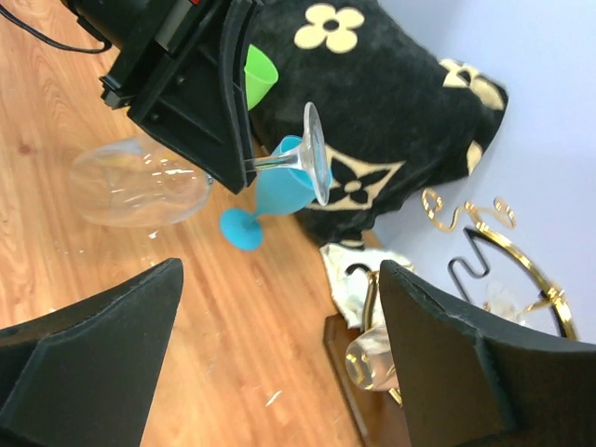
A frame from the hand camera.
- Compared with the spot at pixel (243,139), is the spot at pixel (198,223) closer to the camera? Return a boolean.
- False
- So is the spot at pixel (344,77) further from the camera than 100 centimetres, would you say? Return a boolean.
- False
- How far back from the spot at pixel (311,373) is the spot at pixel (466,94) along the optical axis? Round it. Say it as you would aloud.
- Nine centimetres.
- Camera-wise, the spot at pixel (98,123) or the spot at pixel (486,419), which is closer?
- The spot at pixel (486,419).
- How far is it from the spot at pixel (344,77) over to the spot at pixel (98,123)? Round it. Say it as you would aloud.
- Thirty-six centimetres.
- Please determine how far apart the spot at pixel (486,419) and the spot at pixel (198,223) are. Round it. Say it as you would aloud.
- Forty-eight centimetres.
